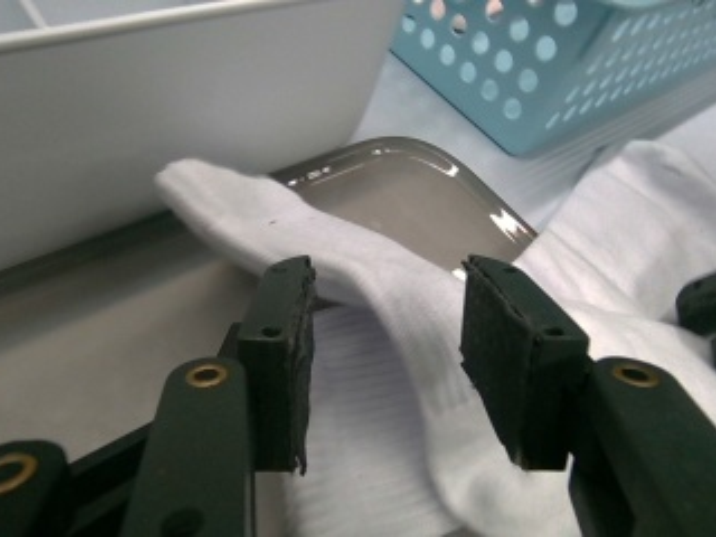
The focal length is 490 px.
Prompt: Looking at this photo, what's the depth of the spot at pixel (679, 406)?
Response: 0.063 metres.

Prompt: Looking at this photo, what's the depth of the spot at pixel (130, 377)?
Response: 0.137 metres.

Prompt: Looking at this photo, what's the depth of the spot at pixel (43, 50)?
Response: 0.098 metres.

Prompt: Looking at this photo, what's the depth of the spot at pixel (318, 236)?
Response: 0.148 metres.

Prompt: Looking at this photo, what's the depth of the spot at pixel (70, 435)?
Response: 0.125 metres.

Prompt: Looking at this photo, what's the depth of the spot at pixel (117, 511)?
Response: 0.059 metres.

